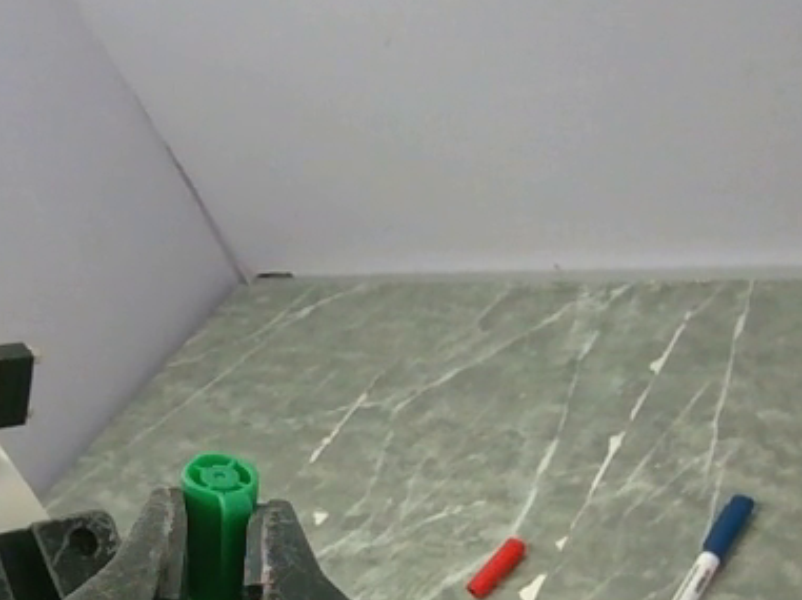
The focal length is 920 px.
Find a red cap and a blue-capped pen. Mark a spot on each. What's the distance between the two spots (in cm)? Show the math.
Red cap: at (497, 567), depth ~ 53.9 cm
Blue-capped pen: at (702, 571), depth ~ 47.2 cm
Difference in the image plane ~ 9.0 cm
Depth difference = 53.9 - 47.2 = 6.7 cm
Distance = sqrt(difference in the image plane**2 + depth difference**2) = sqrt(9.0**2 + 6.7**2) = 11.2 cm
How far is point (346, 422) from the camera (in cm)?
72.8
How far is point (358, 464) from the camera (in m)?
0.68
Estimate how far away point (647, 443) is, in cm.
56.5
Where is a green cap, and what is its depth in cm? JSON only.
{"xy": [211, 590], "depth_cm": 10.2}
